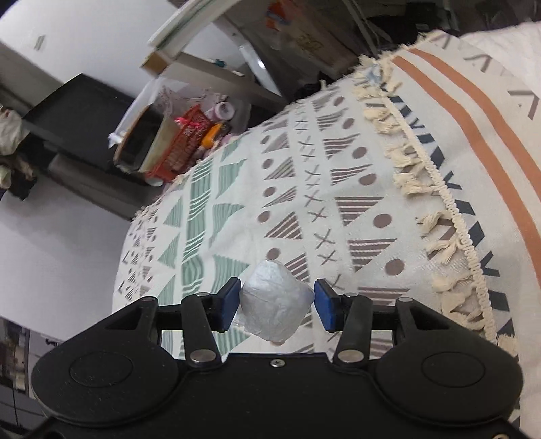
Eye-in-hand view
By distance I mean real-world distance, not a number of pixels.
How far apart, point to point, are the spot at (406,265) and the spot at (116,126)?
0.886 metres
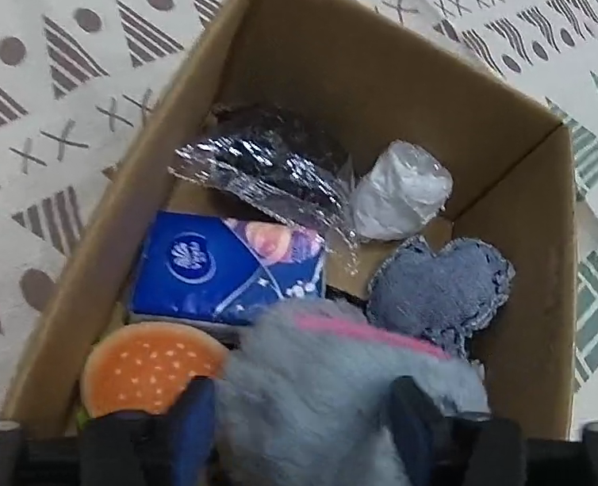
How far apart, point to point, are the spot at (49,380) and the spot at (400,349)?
0.100 metres
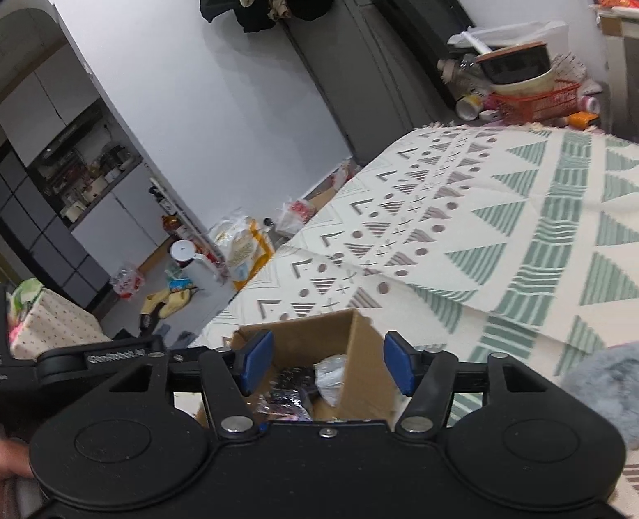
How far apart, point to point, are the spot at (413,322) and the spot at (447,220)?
0.173 metres
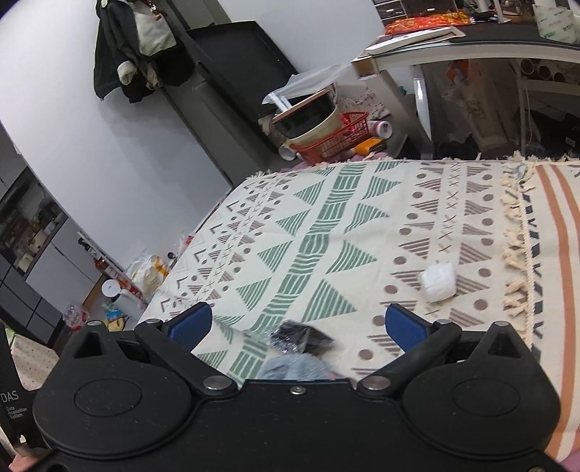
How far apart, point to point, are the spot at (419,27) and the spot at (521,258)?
0.543 metres
